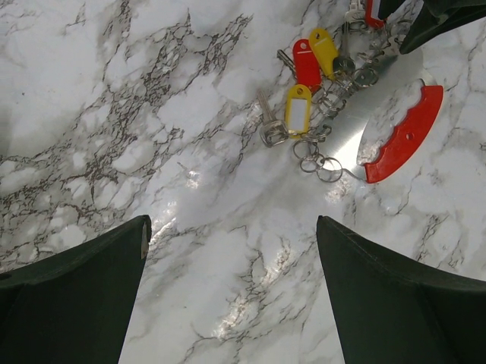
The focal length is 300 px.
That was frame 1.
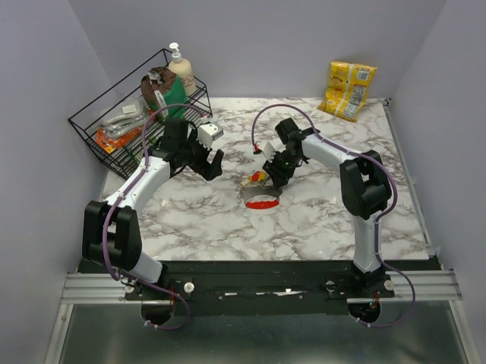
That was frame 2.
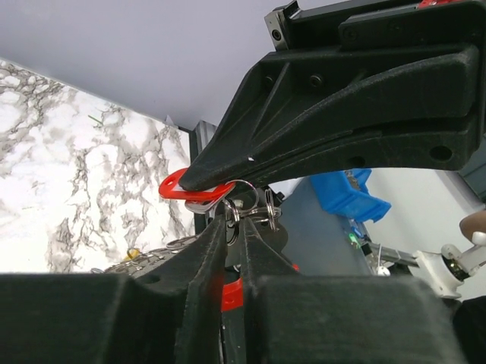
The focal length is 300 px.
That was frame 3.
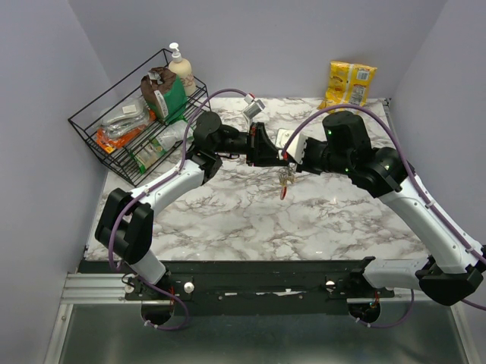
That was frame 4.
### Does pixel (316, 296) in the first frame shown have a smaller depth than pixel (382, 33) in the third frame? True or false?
false

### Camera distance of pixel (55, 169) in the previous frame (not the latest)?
456 mm

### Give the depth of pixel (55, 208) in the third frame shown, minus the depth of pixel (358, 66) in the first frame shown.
139 mm

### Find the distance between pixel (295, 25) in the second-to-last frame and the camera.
151 mm

